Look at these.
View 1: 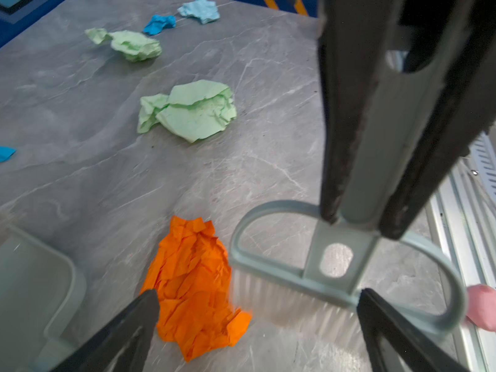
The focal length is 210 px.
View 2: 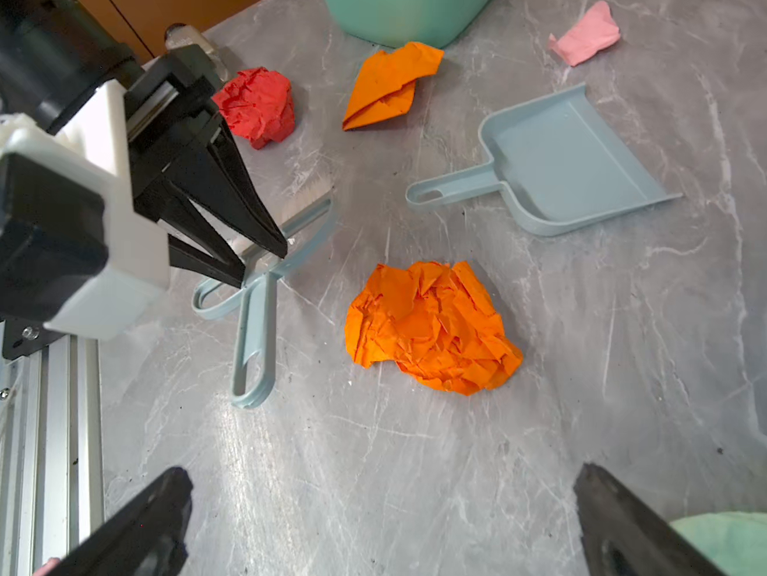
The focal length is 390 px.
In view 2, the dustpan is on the right.
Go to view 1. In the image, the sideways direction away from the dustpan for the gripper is right.
